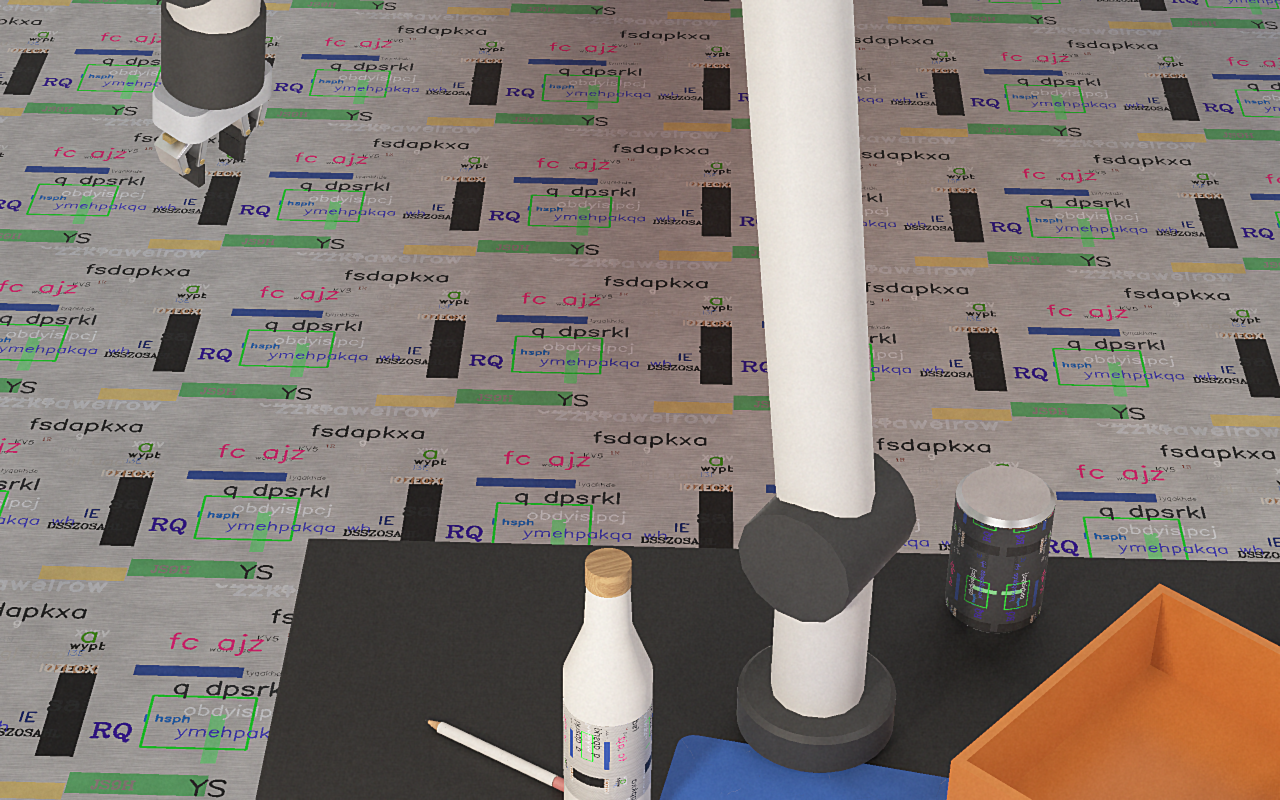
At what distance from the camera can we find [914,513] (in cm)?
177.4

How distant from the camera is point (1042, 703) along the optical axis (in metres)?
1.79

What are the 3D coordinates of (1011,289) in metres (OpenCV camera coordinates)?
(0.495, -0.147, 3.419)

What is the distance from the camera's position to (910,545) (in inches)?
117.47

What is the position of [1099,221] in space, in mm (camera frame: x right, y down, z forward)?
(637, -247, 3559)

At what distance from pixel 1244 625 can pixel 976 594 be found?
0.699ft

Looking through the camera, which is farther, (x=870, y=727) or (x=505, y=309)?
(x=505, y=309)

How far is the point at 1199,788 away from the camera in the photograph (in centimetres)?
181.4

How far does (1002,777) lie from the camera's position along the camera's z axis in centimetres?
179.3

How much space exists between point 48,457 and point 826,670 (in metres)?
1.56

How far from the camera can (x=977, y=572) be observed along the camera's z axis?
6.297ft

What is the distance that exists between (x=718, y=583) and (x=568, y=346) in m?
1.33

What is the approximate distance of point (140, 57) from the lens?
3.91 metres

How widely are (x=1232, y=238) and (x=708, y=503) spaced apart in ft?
3.10

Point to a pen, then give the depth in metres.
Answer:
(498, 754), 1.830 metres

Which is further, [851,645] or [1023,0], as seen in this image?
[1023,0]

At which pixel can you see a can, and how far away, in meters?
[999,549], 1.899 meters

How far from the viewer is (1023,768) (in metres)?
1.81

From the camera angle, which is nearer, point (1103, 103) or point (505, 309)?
point (505, 309)
